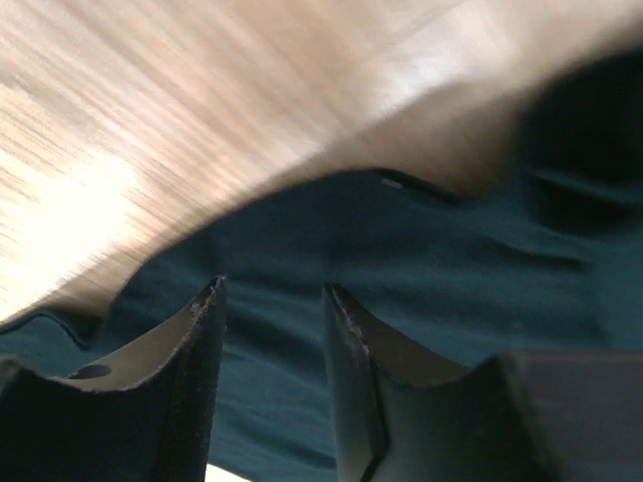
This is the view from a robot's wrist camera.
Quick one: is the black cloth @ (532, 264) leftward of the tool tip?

Nope.

